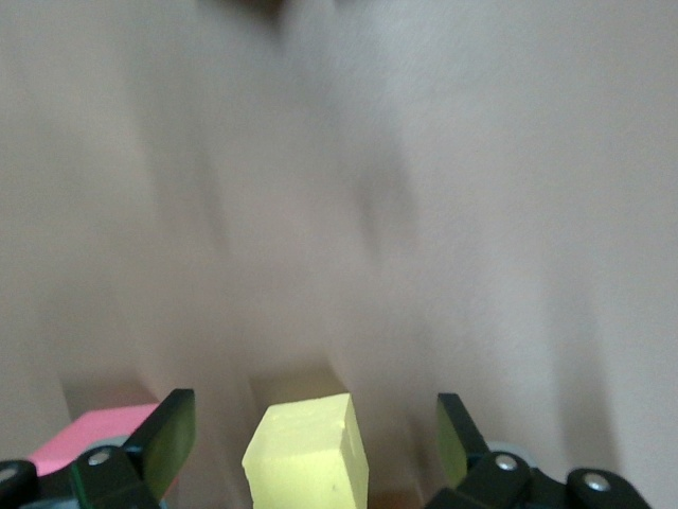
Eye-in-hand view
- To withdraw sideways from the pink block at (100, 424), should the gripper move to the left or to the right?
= right
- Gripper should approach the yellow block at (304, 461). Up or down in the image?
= down
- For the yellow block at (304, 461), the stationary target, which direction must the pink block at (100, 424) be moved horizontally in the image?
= right
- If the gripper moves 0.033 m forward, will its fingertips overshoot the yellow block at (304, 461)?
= No.
